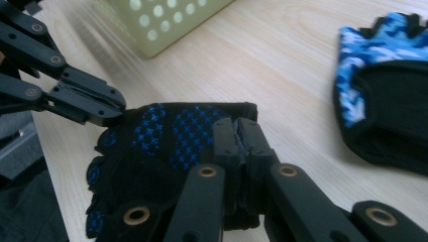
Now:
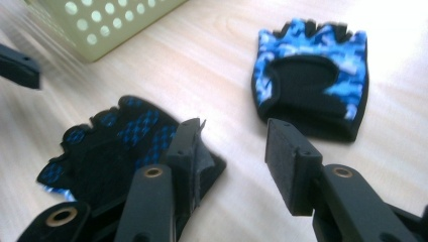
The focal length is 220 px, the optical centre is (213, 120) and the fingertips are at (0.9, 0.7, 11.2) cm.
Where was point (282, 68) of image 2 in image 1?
[375, 78]
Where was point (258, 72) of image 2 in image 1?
[343, 81]
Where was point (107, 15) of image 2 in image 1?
[169, 9]
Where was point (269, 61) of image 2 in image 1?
[357, 67]
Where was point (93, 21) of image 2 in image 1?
[155, 16]
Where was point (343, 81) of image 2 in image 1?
out of view
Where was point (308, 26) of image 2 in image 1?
[411, 23]
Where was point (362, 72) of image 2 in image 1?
out of view
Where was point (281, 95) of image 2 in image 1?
[378, 116]
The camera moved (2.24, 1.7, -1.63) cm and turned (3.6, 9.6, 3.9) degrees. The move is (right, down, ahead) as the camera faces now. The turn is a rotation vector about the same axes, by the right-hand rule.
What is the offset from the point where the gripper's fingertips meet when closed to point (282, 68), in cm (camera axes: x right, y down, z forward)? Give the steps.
In image 1: (375, 78)
Lens distortion: small
With the camera's turn undone = (375, 78) rotated by (-3.6, -9.6, -3.9) degrees = (320, 87)
Parallax in x = 320 - 282 = 38 px
Pixels from centre = 320 - 213 = 107 px
Depth = (focal length × move right - pixels from centre × move ahead) / parallax = (220 × 2.24 - 107 × (-1.63)) / 38 = (492.8 - (-174.41)) / 38 = 667.21 / 38 = 17.6 cm
Right of the camera = (x - centre x) × depth / focal length = (282 - 213) × 17.6 / 220 = 5.5 cm
Down from the camera = (y - centre y) × depth / focal length = (68 - 120) × 17.6 / 220 = -4.2 cm
From the fingertips = (right, down, depth) - fingertips = (5.5, -4.2, 17.6) - (0.9, 0.7, 11.2) = (4.6, -4.9, 6.4) cm
Would closing now pinch that exact spot? no
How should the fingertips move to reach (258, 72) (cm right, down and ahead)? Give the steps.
In image 1: (343, 81)
Lens distortion: small
With the camera's turn undone = (343, 81) rotated by (-3.6, -9.6, -3.9) degrees = (294, 91)
Parallax in x = 294 - 258 = 36 px
Pixels from centre = 294 - 213 = 81 px
Depth = (focal length × move right - pixels from centre × move ahead) / parallax = (220 × 2.24 - 81 × (-1.63)) / 36 = (492.8 - (-132.03)) / 36 = 624.83 / 36 = 17.4 cm
Right of the camera = (x - centre x) × depth / focal length = (258 - 213) × 17.4 / 220 = 3.6 cm
Down from the camera = (y - centre y) × depth / focal length = (72 - 120) × 17.4 / 220 = -3.8 cm
From the fingertips = (right, down, depth) - fingertips = (3.6, -3.8, 17.4) - (0.9, 0.7, 11.2) = (2.7, -4.5, 6.2) cm
Would closing now pinch that exact spot? no
